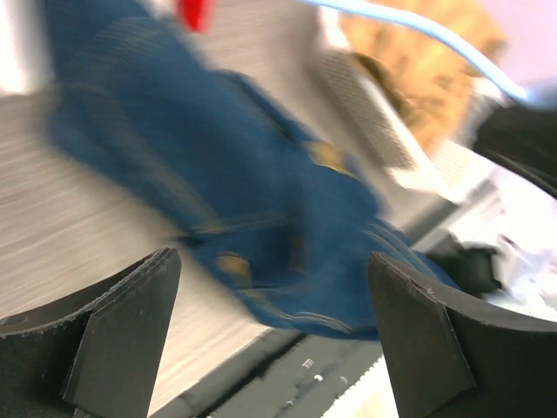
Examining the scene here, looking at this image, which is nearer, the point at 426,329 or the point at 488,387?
the point at 488,387

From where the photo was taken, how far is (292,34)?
0.547 m

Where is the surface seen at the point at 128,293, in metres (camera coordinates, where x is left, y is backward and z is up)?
(0.043, -0.096, -0.023)

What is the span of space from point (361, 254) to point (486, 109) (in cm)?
11.2

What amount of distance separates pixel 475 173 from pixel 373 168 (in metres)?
0.160

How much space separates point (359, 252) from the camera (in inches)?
8.13

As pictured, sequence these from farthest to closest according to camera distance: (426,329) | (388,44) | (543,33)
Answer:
(543,33) > (388,44) > (426,329)

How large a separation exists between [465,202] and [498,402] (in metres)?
0.720

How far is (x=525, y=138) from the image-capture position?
11.6 cm

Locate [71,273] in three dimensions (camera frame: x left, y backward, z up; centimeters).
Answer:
(22.0, -35.9, -6.7)

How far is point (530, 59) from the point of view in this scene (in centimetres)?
60.9

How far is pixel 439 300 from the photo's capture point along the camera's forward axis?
0.086 metres

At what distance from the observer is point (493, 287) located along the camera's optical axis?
1.534ft

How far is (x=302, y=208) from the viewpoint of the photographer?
0.192 meters

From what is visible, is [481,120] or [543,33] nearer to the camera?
[481,120]

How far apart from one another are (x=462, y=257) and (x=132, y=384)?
0.516 meters

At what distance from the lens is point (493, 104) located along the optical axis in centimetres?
11.6

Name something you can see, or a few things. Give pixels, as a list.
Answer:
- skirt [261, 192]
